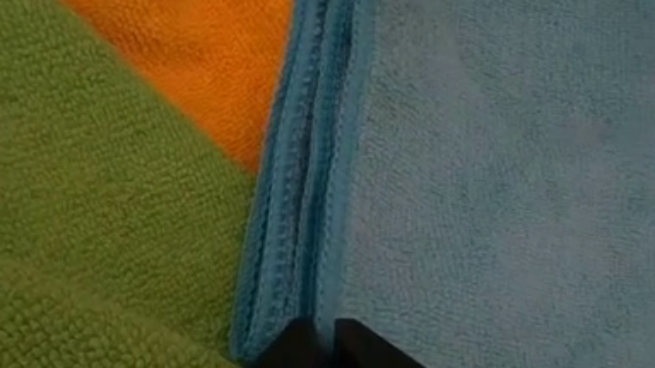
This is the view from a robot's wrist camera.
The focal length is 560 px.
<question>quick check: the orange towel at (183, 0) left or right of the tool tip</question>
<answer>left</answer>
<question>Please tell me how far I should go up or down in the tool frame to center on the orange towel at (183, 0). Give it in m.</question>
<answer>up: 0.068</answer>
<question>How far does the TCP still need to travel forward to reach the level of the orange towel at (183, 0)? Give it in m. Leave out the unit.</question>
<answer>0.065</answer>
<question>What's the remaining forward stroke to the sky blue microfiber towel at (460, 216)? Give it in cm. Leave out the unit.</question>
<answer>5.1</answer>
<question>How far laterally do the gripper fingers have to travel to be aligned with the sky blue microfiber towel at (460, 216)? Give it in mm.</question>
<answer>right: 39</answer>
